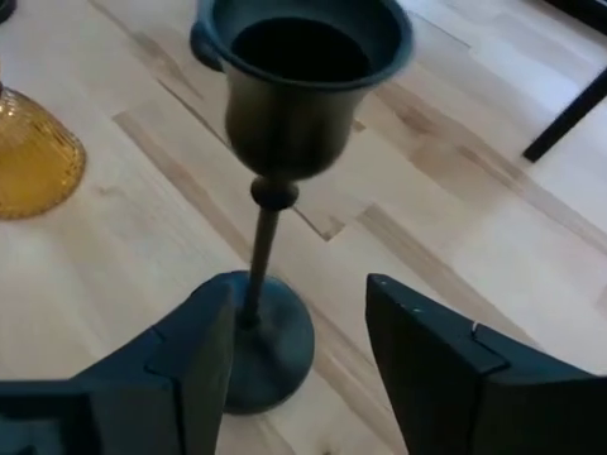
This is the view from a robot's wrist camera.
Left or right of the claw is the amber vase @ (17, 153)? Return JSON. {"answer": "left"}
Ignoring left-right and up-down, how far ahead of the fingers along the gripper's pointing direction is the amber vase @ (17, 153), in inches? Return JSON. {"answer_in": 4.5}
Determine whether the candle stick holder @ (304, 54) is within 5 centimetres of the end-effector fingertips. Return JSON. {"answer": false}
